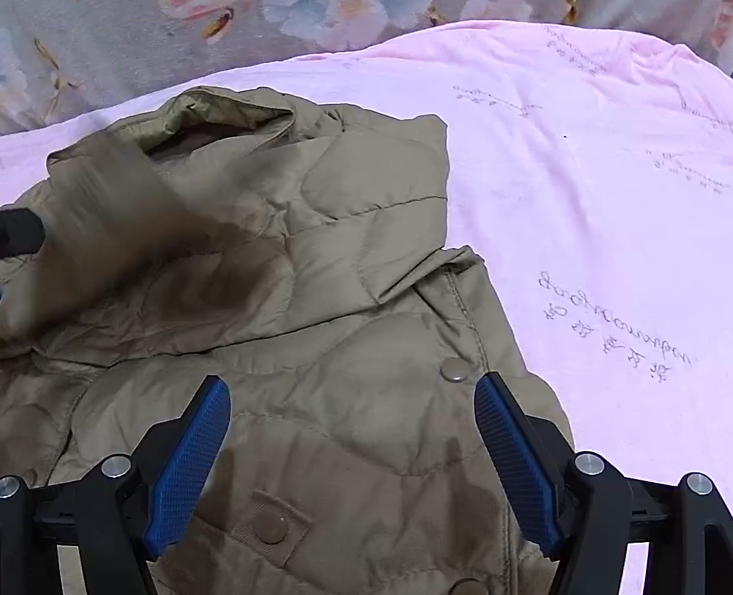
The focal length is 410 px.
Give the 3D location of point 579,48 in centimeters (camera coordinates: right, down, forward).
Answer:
(29.8, -33.7, 43.9)

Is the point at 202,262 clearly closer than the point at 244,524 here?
No

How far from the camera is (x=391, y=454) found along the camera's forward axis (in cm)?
14.0

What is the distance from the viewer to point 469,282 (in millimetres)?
201

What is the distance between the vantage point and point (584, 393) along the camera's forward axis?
177 mm

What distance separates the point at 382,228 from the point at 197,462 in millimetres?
168

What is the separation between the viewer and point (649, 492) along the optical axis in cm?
6.8

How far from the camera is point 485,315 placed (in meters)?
0.187

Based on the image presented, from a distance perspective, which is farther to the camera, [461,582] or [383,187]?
[383,187]

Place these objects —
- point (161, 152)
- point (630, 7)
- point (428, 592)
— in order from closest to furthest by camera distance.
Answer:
1. point (428, 592)
2. point (161, 152)
3. point (630, 7)

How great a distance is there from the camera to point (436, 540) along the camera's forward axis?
11.9cm

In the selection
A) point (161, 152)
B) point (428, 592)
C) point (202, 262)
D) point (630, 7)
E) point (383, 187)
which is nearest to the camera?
point (428, 592)

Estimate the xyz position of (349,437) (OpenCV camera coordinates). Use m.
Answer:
(-0.006, 0.051, 0.144)

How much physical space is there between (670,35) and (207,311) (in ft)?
2.338

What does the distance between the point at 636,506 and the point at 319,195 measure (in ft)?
0.769

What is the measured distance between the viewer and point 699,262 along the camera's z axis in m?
0.219

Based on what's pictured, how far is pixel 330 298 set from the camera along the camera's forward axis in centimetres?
19.3

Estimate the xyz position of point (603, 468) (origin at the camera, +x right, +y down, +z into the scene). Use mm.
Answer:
(49, 36, 70)

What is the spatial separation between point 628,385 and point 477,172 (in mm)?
199

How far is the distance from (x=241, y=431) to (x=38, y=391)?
0.119m

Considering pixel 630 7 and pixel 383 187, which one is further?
pixel 630 7

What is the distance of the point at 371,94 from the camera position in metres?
0.408

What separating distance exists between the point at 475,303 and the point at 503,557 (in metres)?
0.116
